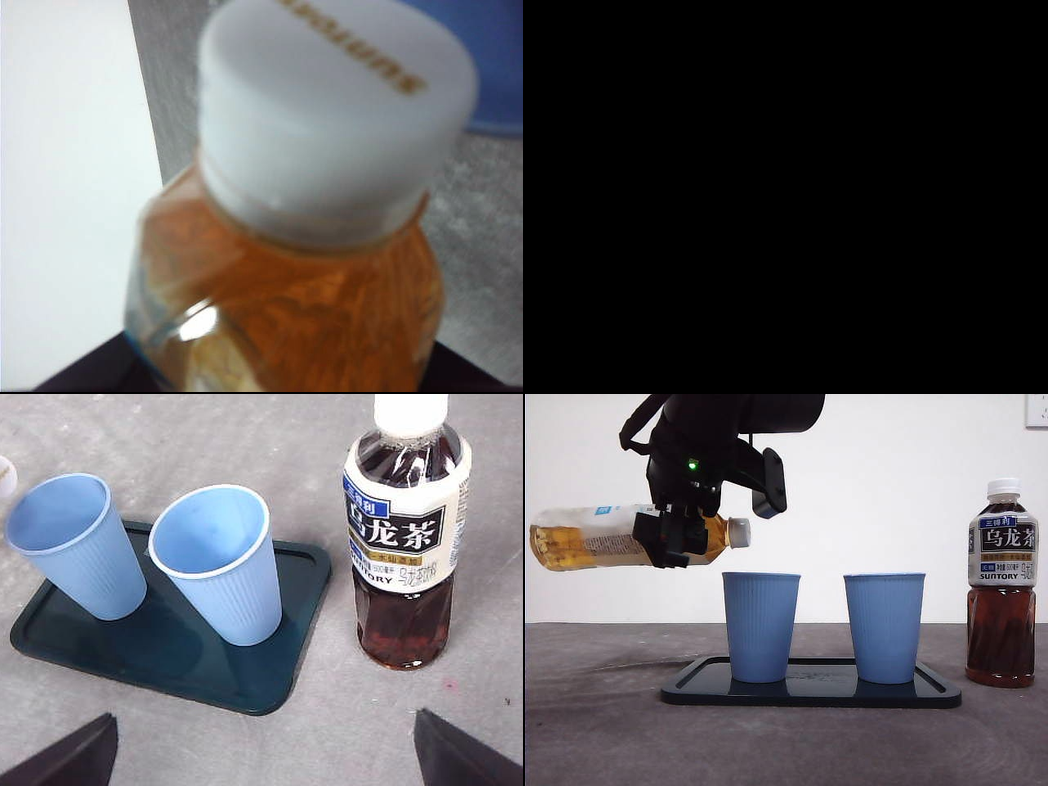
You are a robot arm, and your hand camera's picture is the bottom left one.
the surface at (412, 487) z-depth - 22 centimetres.
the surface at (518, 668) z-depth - 34 centimetres.
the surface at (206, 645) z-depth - 40 centimetres.
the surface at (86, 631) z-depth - 44 centimetres.
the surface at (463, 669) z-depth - 35 centimetres.
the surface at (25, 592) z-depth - 49 centimetres.
